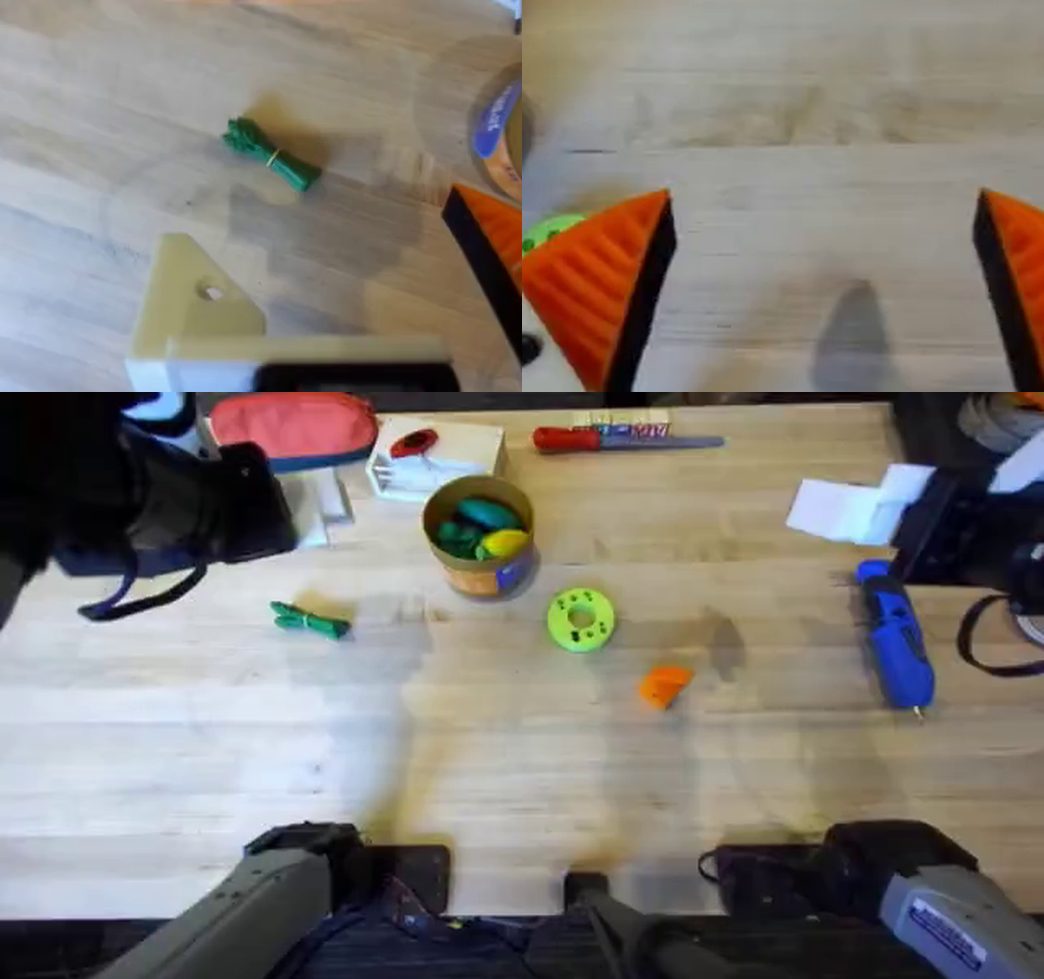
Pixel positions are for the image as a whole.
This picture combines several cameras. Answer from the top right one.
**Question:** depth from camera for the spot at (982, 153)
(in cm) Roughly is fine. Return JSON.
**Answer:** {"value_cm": 42}

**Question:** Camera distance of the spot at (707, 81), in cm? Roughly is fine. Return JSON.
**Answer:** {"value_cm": 48}

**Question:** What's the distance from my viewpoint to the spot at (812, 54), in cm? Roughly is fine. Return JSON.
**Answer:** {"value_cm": 47}

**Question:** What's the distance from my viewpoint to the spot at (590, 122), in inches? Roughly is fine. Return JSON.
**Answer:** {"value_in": 19}

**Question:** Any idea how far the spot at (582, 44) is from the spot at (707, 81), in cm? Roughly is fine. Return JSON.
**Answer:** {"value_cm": 11}

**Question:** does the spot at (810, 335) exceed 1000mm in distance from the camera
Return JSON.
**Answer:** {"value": false}

